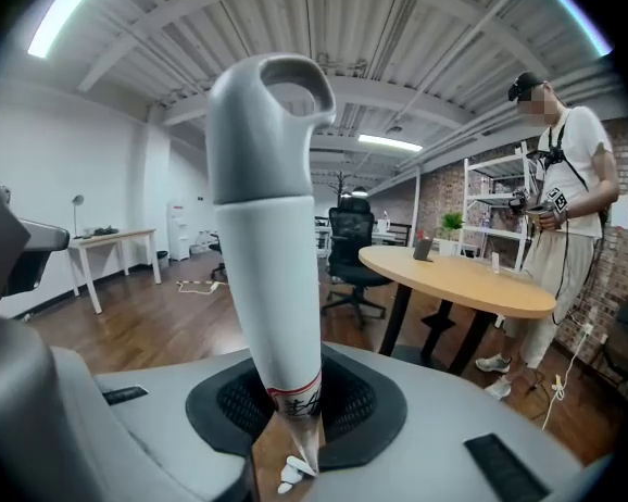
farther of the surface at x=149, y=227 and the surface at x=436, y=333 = the surface at x=149, y=227
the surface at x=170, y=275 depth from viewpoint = 2.41 m
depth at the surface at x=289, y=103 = 2.81 m
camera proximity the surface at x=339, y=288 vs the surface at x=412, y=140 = the surface at x=339, y=288
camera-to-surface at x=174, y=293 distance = 1.82 m
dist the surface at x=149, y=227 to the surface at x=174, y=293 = 1.84 m
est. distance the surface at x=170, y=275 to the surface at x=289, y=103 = 4.21 m
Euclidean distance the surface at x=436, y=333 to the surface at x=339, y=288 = 1.66 m
